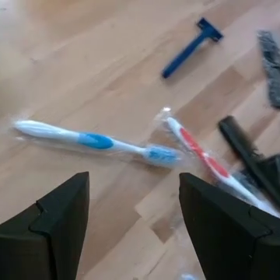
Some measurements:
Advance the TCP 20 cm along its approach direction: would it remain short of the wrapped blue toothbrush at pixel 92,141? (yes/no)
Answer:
no
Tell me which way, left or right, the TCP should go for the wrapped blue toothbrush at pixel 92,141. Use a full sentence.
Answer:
The wrapped blue toothbrush at pixel 92,141 is positioned to the gripper's left.
